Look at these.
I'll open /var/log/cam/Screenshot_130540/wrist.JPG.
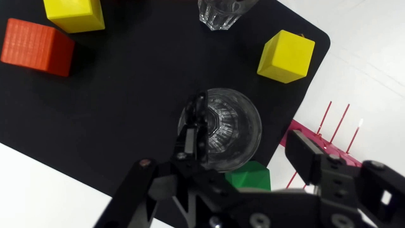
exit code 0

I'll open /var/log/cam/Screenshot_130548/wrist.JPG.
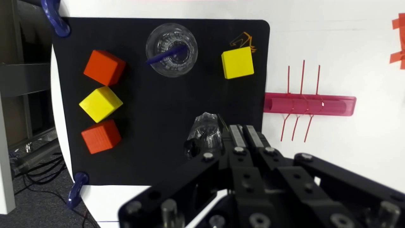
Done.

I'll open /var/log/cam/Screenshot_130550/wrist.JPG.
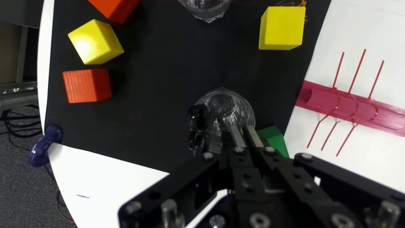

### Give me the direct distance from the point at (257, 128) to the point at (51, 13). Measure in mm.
402 millimetres

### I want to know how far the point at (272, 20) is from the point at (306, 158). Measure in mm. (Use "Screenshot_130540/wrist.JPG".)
261 millimetres

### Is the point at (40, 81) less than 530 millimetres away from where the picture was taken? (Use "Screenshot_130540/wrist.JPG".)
yep

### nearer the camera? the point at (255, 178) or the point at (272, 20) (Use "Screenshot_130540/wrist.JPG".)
the point at (255, 178)

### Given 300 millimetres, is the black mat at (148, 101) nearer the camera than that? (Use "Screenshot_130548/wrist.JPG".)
nope

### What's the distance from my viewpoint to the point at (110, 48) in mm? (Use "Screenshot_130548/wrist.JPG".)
439 millimetres

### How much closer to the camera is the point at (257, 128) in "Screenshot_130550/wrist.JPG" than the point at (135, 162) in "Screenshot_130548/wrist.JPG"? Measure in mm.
123 millimetres

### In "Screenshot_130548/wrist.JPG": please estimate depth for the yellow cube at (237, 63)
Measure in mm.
393 millimetres

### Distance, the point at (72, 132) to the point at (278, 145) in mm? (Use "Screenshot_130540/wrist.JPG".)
302 millimetres

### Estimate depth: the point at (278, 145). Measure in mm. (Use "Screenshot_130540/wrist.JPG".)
336 millimetres

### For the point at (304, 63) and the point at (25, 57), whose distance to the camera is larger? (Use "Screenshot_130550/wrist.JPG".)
the point at (25, 57)

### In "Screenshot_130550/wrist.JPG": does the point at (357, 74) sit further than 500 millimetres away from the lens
nope

